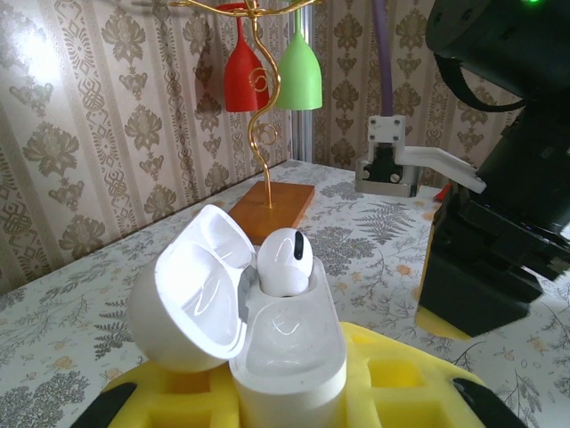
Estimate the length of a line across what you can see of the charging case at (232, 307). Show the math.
True size ≈ 3.8 cm
Edge pixels: (159, 256), (343, 386)
Size in pixels = √((343 - 159)² + (386 - 256)²) = 225 px
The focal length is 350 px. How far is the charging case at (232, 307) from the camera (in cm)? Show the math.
Distance = focal length · true size / size in pixels = 350 · 3.8 / 225 = 5.9 cm
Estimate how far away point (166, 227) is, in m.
0.59
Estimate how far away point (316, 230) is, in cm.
56.9
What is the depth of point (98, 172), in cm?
52.5
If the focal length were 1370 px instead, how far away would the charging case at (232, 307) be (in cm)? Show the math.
Distance = focal length · true size / size in pixels = 1370 · 3.8 / 225 = 23.1 cm
